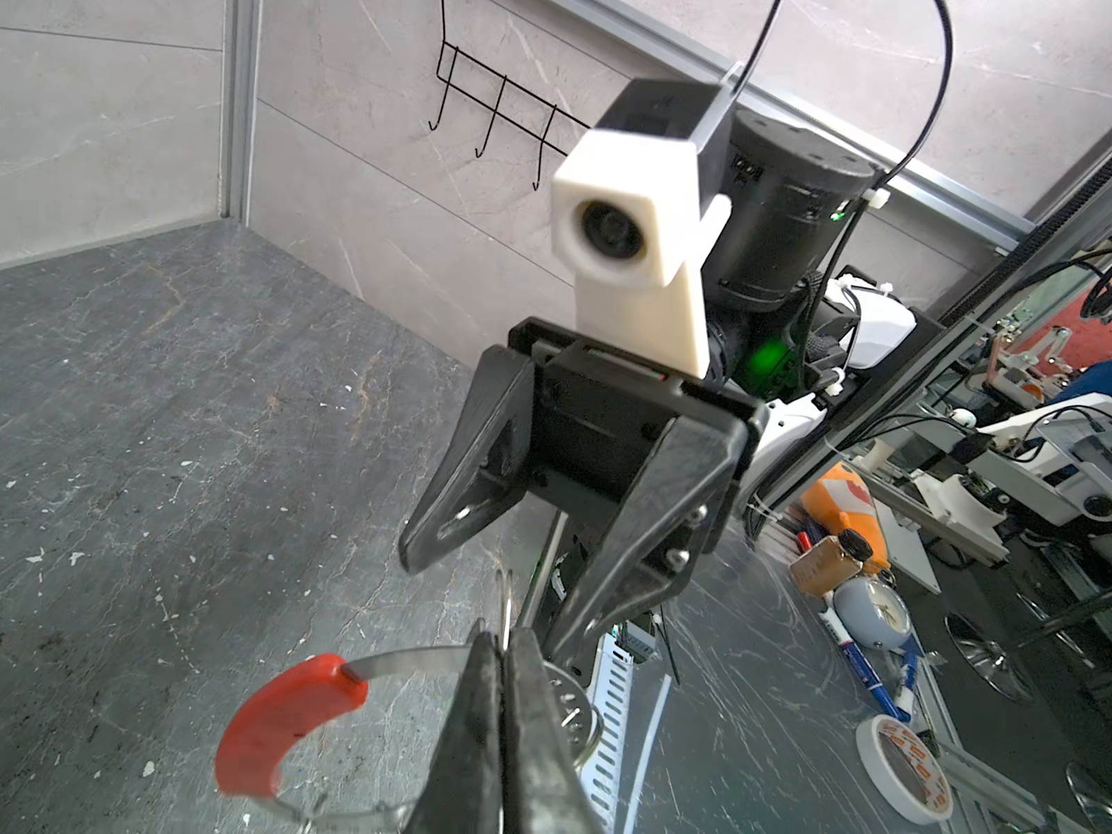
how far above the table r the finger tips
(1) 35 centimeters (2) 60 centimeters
1
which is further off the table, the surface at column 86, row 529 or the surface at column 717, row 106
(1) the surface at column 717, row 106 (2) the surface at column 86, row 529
1
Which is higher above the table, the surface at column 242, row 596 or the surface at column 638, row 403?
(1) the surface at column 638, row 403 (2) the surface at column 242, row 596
1
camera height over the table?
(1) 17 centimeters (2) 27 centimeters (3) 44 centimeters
3
